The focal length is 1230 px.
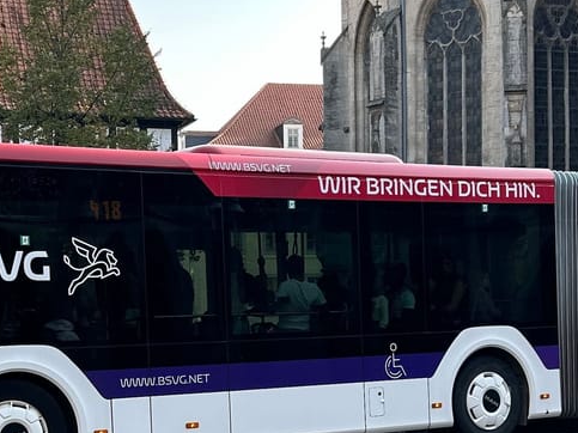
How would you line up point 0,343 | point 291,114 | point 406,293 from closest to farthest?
point 0,343, point 406,293, point 291,114

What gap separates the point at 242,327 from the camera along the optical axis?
1051 cm

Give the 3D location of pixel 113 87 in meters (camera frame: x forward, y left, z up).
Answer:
(20.94, 3.00, 2.20)

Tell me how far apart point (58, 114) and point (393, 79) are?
10.8 m

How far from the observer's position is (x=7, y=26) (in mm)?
34169

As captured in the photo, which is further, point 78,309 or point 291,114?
point 291,114

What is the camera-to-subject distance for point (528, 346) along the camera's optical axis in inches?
481

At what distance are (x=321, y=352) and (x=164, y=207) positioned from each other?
1.96 metres

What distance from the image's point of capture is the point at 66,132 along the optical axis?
67.4ft

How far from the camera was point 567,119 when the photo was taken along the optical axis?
28807 mm

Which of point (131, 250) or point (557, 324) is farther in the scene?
point (557, 324)

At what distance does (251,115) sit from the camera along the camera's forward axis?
227 ft

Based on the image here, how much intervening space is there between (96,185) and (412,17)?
20081 millimetres

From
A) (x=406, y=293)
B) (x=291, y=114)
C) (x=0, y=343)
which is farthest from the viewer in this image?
(x=291, y=114)

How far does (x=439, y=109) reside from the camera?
29.1m

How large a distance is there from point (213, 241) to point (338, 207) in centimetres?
133

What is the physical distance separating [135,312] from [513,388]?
13.7ft

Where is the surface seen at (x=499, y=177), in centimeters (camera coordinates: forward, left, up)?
(1218, -206, 38)

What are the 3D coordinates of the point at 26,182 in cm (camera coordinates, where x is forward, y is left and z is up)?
(960, 205, 27)

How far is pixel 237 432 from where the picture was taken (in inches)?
409

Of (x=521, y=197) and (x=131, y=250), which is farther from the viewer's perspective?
(x=521, y=197)

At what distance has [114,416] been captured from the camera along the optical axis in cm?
981

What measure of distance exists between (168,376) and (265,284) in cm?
122
